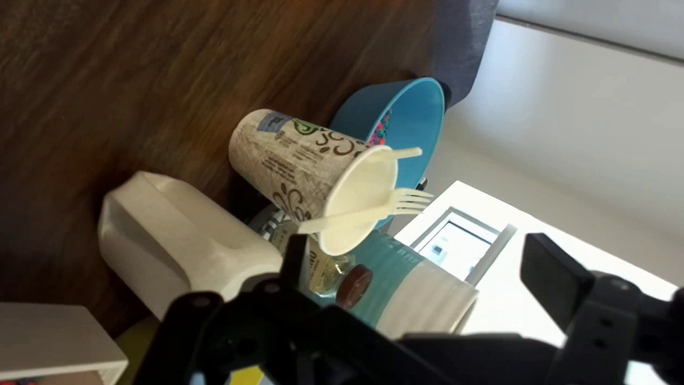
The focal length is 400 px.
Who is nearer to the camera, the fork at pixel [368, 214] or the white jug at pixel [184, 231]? the white jug
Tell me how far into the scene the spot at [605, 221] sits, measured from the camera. 154.0 cm
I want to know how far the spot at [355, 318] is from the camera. 9.4 cm
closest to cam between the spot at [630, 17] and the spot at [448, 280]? the spot at [448, 280]
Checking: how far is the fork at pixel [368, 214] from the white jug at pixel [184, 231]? 14.0 cm
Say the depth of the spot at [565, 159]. 166.0 cm
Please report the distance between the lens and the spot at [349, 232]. 30.1 cm
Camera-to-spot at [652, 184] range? 149.8 cm
